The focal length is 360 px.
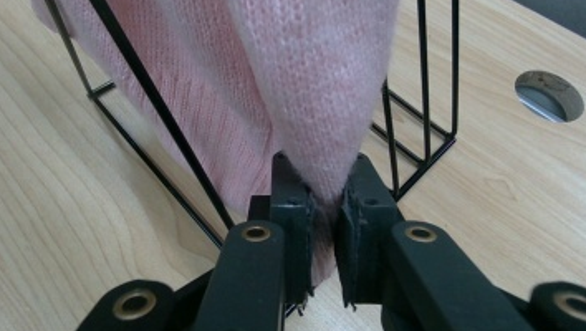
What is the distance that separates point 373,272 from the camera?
0.080 metres

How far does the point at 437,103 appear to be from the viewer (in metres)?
0.257

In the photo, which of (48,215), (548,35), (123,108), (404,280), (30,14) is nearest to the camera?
(404,280)

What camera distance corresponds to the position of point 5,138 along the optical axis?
221 millimetres

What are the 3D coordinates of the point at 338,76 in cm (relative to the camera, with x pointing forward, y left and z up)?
(7.3, -0.9, 1.8)

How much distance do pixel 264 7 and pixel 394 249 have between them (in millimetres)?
51

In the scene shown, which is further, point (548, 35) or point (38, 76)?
point (548, 35)

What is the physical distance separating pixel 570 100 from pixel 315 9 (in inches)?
11.63

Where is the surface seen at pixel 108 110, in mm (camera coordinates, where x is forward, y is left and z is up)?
(236, 123, 37)

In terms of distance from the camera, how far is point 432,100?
25.7cm

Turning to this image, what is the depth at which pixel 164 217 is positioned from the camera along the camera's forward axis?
20.4 centimetres

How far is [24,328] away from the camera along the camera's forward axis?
0.172 m

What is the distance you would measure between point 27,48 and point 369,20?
0.288m

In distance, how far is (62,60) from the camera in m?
0.254

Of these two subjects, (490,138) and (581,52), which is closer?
(490,138)

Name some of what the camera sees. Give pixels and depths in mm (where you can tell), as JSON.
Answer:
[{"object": "wire stand", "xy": [424, 80]}, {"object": "pink hat", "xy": [302, 62], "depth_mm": 70}, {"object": "table", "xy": [37, 171], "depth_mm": 212}]

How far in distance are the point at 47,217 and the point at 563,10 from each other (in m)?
1.608

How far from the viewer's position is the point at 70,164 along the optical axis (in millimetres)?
215
